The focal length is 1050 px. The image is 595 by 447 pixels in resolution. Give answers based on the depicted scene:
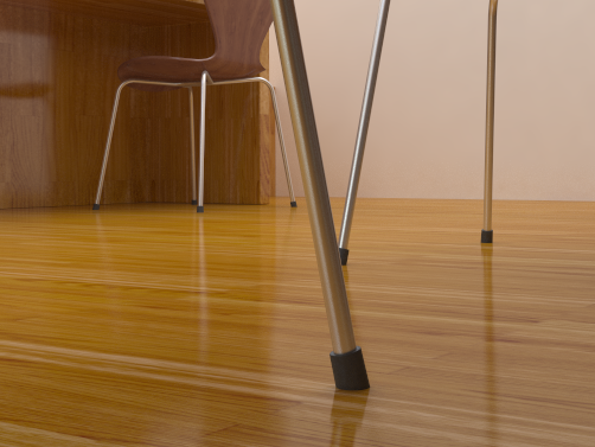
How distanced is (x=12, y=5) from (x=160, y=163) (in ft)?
2.29

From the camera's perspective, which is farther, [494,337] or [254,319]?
[254,319]

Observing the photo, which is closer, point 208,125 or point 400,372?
point 400,372

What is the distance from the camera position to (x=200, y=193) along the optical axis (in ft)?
8.53

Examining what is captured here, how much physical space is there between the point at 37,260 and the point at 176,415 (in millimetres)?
846

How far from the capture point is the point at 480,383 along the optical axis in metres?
0.55

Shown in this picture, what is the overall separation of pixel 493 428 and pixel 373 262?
781mm

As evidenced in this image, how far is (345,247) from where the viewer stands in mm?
1206

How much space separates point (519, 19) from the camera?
3.42m

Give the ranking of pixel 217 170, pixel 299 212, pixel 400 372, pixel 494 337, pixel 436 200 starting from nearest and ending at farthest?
1. pixel 400 372
2. pixel 494 337
3. pixel 299 212
4. pixel 217 170
5. pixel 436 200

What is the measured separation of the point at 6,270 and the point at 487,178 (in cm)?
70

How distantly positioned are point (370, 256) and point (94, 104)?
2005mm

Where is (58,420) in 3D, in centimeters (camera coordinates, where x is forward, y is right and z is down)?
(48, -11, 9)

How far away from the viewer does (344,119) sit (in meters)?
3.82

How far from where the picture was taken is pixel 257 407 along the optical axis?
499 millimetres

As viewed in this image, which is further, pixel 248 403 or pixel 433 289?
pixel 433 289

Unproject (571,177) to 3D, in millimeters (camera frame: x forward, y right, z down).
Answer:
(3349, 878, -148)

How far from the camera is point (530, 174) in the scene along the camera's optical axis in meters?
3.43

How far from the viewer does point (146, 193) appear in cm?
335

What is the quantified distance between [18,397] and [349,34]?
11.1ft

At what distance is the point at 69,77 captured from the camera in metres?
3.07

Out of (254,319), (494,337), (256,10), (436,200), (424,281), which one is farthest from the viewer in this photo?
(436,200)

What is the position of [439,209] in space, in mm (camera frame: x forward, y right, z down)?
(2743, 370, -38)
